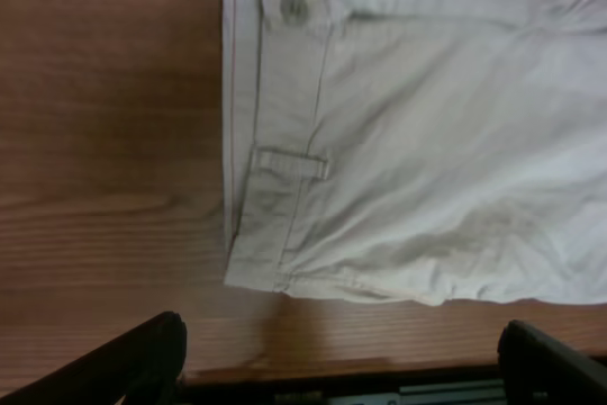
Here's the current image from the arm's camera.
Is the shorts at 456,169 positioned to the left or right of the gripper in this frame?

right

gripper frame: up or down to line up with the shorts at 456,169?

down

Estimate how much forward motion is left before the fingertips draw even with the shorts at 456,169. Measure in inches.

8.2 inches

